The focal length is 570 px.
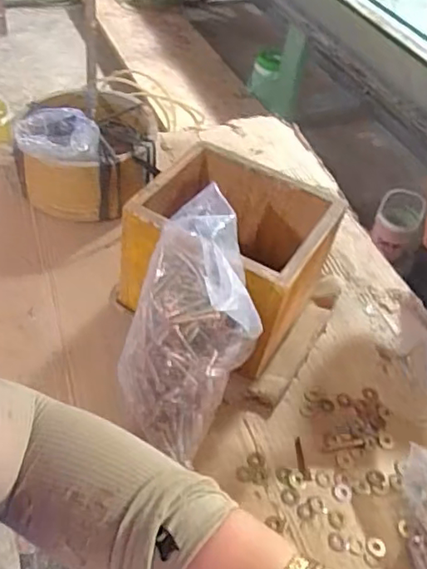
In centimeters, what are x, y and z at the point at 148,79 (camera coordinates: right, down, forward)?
(-31.8, -99.3, 273.6)

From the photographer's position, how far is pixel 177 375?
606 mm

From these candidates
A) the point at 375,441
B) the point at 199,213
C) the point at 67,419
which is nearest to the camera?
the point at 67,419

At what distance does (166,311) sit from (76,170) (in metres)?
0.334

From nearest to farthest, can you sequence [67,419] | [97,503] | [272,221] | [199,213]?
[97,503]
[67,419]
[199,213]
[272,221]

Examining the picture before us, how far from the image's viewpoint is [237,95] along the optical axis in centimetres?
284.0

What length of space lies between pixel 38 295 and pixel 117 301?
4.40 inches

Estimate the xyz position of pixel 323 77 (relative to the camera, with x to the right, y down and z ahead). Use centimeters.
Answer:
(50.8, -97.2, 274.0)

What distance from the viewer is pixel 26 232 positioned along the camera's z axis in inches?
34.94

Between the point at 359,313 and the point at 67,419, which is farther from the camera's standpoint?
the point at 359,313

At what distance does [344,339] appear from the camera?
0.809m

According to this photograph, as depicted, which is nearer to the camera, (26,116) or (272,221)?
(272,221)

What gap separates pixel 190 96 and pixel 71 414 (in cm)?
260.3

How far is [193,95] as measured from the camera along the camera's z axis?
2.758 meters

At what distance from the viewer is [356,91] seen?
8.895 feet

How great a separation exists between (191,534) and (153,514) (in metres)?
0.021

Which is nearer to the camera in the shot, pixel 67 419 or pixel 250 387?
pixel 67 419

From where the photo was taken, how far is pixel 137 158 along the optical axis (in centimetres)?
86.0

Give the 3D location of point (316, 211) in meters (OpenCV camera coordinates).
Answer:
(0.130, -0.094, 0.747)

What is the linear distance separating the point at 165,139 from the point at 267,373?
54.4 cm

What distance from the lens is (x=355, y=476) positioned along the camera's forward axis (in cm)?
66.6

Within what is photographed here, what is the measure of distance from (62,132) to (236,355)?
467 mm

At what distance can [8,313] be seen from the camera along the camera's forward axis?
0.755 meters
